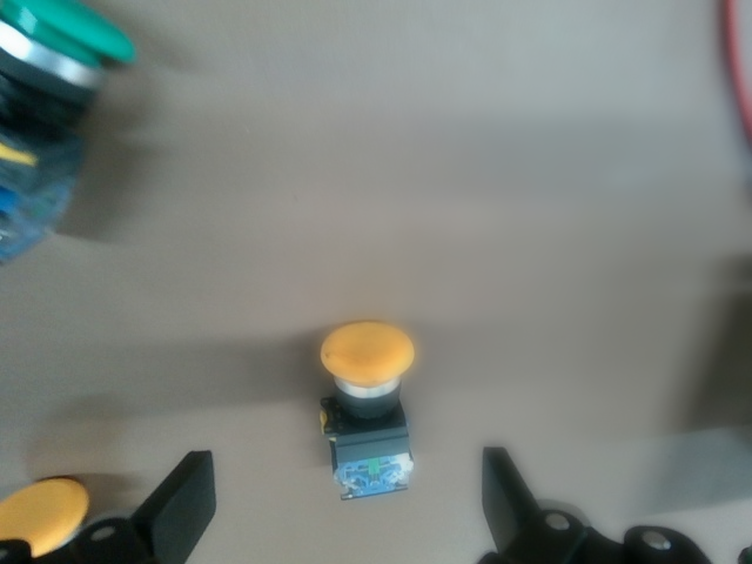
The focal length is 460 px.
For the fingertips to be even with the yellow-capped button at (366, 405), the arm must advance 3 cm.
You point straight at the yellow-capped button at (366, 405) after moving 0 cm right and 1 cm up.
